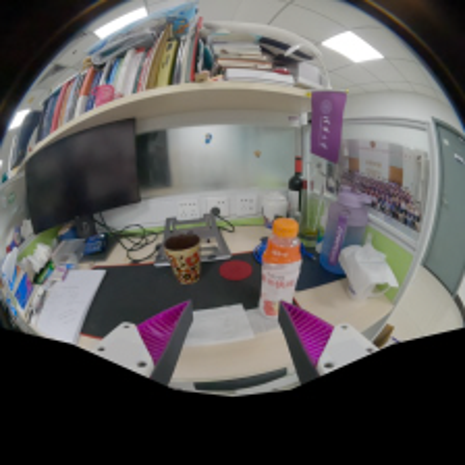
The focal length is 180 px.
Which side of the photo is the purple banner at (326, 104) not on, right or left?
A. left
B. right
A
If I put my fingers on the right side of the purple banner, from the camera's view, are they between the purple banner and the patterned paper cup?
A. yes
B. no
B
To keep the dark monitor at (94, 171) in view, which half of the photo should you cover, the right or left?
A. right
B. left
A
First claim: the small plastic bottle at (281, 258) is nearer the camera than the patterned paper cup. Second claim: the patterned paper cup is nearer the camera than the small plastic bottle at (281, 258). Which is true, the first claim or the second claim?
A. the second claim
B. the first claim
B
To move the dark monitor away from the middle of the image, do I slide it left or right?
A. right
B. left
B
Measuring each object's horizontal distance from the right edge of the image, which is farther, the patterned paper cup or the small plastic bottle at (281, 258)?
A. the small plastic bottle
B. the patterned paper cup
B
